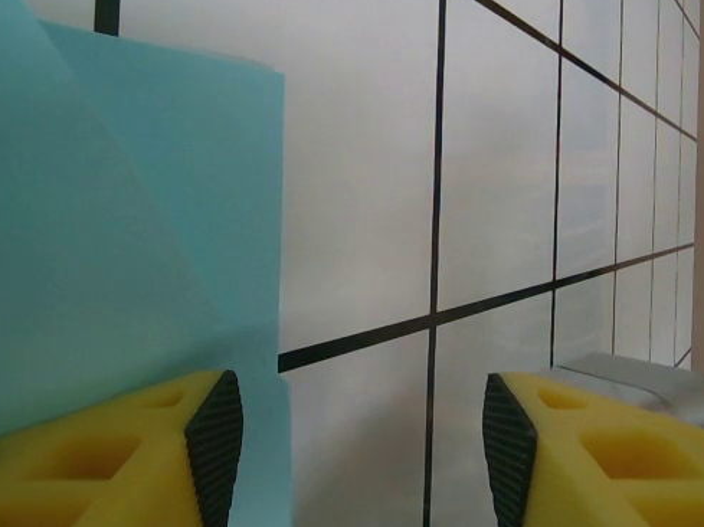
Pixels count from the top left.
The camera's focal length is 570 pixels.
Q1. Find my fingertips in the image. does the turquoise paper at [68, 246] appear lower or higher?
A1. higher

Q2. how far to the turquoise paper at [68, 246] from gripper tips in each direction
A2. left: 43 mm / up: 28 mm / forward: 1 mm

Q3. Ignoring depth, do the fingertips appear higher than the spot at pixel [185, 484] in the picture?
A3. yes

